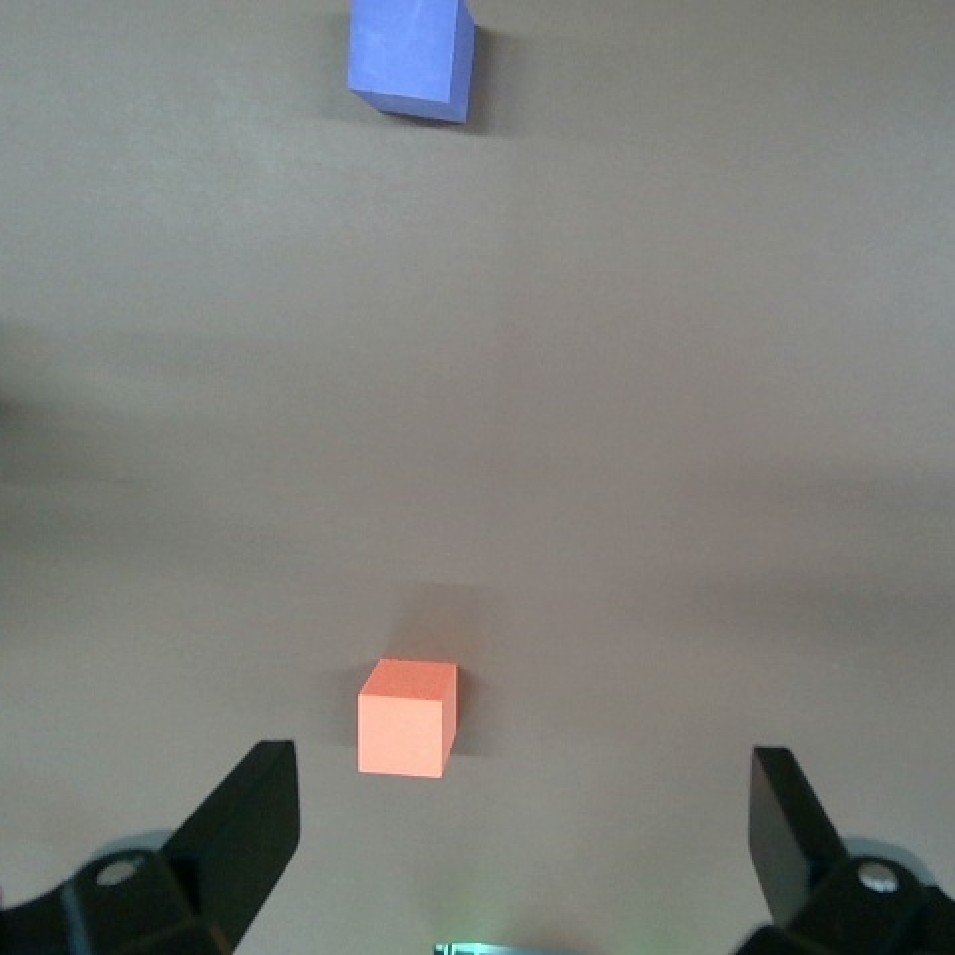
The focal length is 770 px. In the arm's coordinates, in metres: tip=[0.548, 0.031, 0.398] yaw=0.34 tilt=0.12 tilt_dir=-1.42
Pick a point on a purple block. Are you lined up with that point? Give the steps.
Purple block: at (412, 58)
Where the gripper would land: (573, 437)
Error right in the image ≈ -0.087 m
Error up in the image ≈ 0.232 m
Image right, in the arm's axes = (cos(yaw), sin(yaw)) = (cos(0.34), sin(0.34)) = (0.943, 0.333)
Image up, in the arm's axes = (-sin(yaw), cos(yaw)) = (-0.333, 0.943)
Move = error right × image right + error up × image up = -0.087 × (0.943, 0.333) + 0.232 × (-0.333, 0.943) = (-0.159, 0.190) m
Goal = tip + move = (0.548, 0.031) + (-0.159, 0.190) = (0.389, 0.221) m
Distance to move = √((-0.159)² + 0.190²) = 0.248 m
Lined up (within 0.02 m)? 0.248 ≥ 0.02, so no
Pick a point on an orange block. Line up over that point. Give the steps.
Orange block: at (410, 717)
Where the gripper would land: (573, 437)
Error right in the image ≈ -0.118 m
Error up in the image ≈ -0.193 m
Image right, in the arm's axes = (cos(yaw), sin(yaw)) = (cos(0.34), sin(0.34)) = (0.943, 0.333)
Image up, in the arm's axes = (-sin(yaw), cos(yaw)) = (-0.333, 0.943)
Move = error right × image right + error up × image up = -0.118 × (0.943, 0.333) + (-0.193) × (-0.333, 0.943) = (-0.047, -0.221) m
Goal = tip + move = (0.548, 0.031) + (-0.047, -0.221) = (0.501, -0.190) m
Distance to move = √((-0.047)² + (-0.221)²) = 0.226 m
Lined up before moving (within 0.02 m)? 0.226 ≥ 0.02, so no
